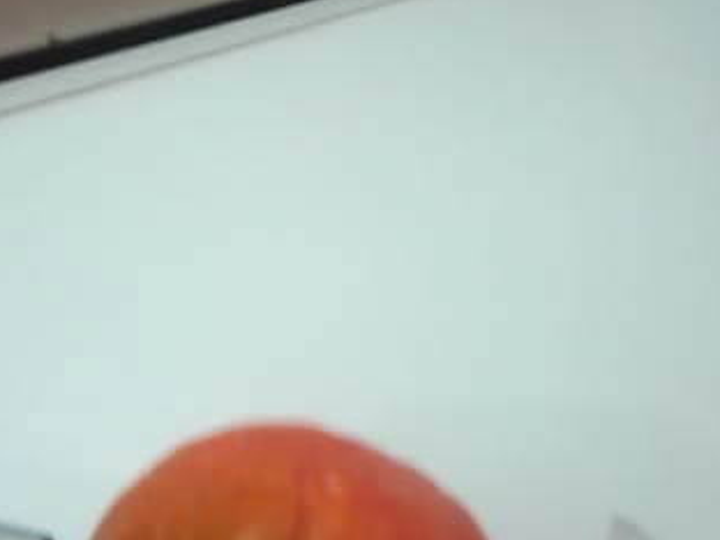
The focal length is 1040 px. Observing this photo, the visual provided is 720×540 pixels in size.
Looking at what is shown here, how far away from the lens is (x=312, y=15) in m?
0.41

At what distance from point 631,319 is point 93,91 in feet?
0.60

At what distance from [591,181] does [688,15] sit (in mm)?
170

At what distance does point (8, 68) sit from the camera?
1.091ft

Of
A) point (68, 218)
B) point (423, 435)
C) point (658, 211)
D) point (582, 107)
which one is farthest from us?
point (582, 107)

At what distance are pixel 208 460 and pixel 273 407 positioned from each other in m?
0.10

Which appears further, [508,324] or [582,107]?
[582,107]

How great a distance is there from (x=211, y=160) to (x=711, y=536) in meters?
0.17

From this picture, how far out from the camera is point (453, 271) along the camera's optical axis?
0.31 m

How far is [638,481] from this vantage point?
260 mm

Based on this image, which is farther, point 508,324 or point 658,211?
point 658,211

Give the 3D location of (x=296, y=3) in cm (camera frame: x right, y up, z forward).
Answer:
(-2.5, 10.6, 41.1)

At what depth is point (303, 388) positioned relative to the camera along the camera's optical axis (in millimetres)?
258

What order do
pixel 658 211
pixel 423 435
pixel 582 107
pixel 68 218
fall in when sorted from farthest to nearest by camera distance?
pixel 582 107 → pixel 658 211 → pixel 68 218 → pixel 423 435

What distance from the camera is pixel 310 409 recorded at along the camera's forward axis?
0.25 metres

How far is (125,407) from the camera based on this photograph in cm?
24.1

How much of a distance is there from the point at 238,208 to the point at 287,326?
0.05 metres

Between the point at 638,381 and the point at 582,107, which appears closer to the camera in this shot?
the point at 638,381

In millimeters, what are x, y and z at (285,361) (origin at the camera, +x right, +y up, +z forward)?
(-19, -23, 263)

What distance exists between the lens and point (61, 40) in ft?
1.15

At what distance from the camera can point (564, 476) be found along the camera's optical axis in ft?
0.84

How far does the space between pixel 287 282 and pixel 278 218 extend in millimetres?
28

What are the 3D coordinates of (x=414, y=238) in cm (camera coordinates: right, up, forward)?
(1.6, 0.9, 31.4)
